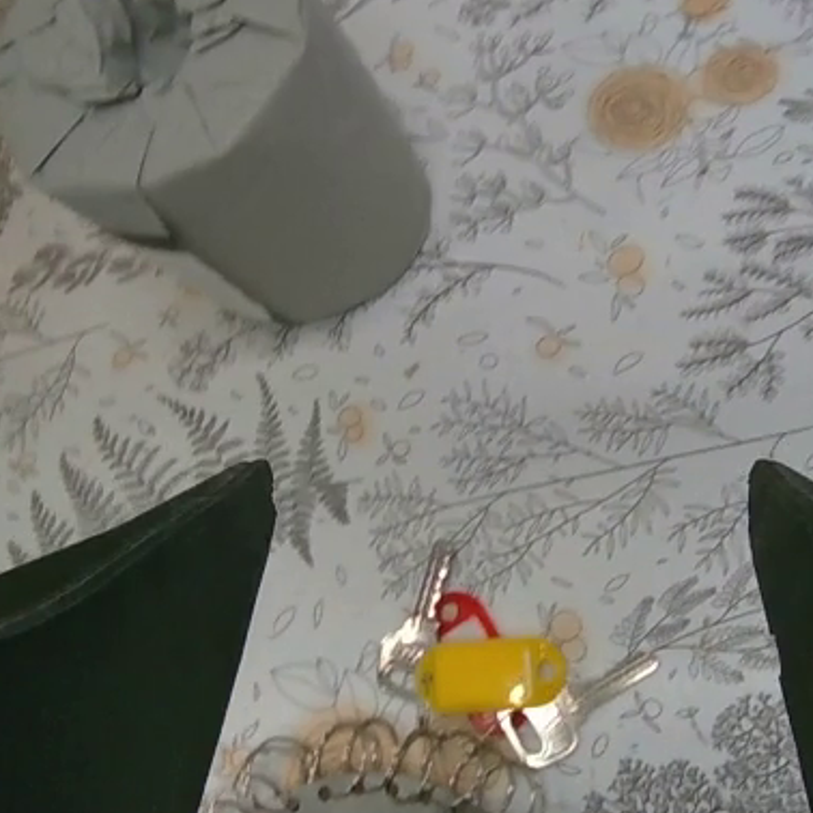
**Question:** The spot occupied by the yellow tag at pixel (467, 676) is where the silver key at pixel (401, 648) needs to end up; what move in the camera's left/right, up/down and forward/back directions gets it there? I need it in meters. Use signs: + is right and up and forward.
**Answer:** 0.024, -0.003, -0.019

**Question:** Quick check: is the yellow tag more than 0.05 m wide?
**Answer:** no

